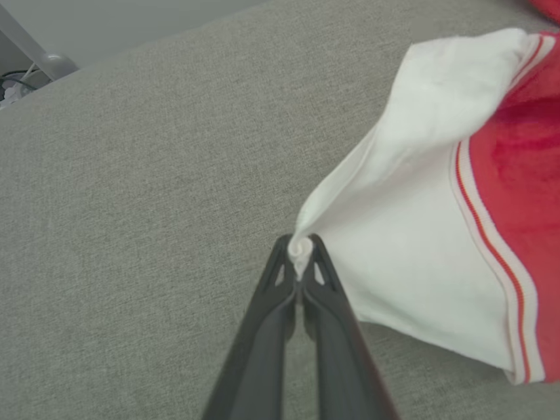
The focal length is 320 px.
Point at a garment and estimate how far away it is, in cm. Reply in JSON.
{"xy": [506, 214], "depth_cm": 15.7}
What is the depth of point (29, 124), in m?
0.269
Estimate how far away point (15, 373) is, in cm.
18.4
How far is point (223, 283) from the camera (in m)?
0.179
